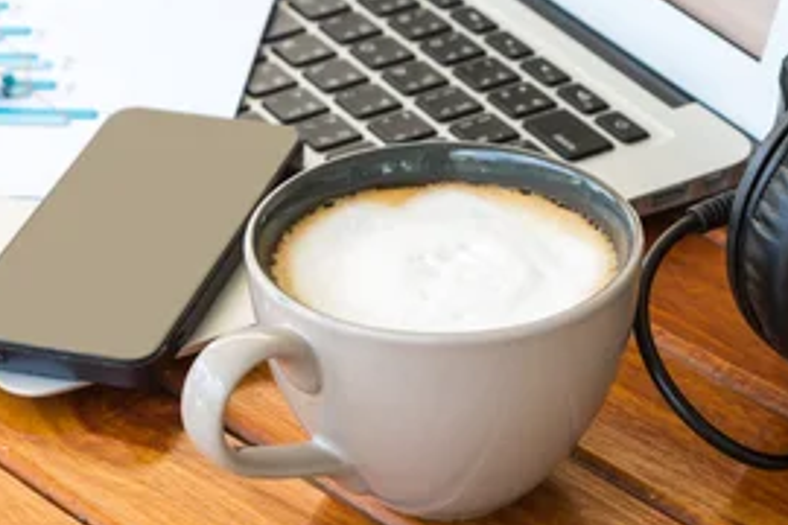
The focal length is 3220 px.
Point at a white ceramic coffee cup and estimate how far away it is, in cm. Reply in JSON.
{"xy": [421, 377], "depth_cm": 76.9}
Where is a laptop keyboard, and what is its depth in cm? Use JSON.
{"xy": [392, 45], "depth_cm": 100.7}
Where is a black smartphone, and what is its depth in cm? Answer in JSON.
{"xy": [124, 249], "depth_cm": 89.1}
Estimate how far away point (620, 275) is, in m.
0.785
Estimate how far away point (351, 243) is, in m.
0.809
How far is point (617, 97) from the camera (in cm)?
97.4
